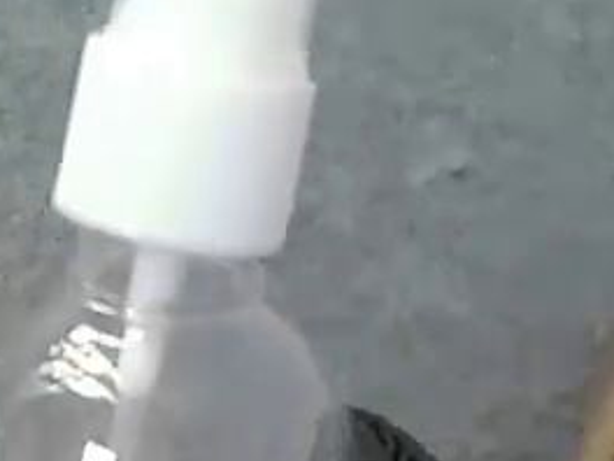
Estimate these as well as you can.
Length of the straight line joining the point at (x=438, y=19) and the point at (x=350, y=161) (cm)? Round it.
8 cm

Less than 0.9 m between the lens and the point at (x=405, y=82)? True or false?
True

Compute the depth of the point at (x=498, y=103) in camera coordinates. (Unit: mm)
411 mm

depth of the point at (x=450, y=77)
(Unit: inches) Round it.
16 in

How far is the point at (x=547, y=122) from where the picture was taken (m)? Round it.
0.41 m

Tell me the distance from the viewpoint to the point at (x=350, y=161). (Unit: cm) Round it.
39 cm

